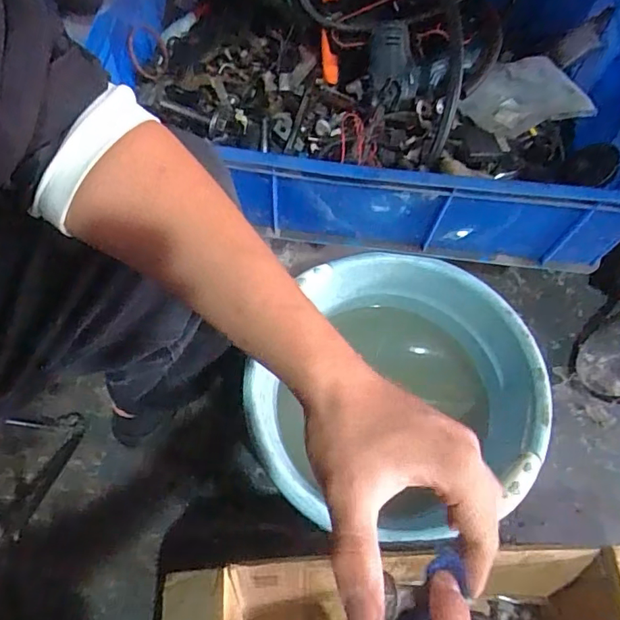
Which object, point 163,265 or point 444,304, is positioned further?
point 444,304

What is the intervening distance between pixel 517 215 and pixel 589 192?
0.301 feet

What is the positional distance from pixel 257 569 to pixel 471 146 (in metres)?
0.541

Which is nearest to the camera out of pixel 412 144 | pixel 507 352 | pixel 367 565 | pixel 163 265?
pixel 367 565

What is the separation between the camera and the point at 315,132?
2.452 feet

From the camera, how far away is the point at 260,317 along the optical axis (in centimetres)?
28.6

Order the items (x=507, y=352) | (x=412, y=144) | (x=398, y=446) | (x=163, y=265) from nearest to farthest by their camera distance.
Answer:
(x=398, y=446) → (x=163, y=265) → (x=412, y=144) → (x=507, y=352)

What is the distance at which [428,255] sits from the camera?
0.727 m

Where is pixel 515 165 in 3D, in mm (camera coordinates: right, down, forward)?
(248, -174, 630)

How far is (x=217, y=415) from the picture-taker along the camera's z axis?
0.795 metres

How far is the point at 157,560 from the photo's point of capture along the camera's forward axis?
2.355 ft

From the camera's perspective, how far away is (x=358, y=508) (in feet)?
0.771

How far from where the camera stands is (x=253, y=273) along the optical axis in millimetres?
294

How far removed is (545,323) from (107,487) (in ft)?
2.430

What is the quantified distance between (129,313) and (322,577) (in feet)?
1.218

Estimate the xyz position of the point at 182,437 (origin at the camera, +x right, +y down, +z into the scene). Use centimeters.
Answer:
(-19.3, 19.3, 78.8)

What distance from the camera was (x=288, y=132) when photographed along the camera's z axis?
29.65 inches

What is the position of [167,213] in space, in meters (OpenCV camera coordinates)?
(-0.083, -0.056, 0.305)

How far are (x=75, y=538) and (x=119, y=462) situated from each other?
0.112 m

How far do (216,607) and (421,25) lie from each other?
746 millimetres

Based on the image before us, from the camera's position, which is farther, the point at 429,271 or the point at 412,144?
the point at 429,271

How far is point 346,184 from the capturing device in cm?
59.6
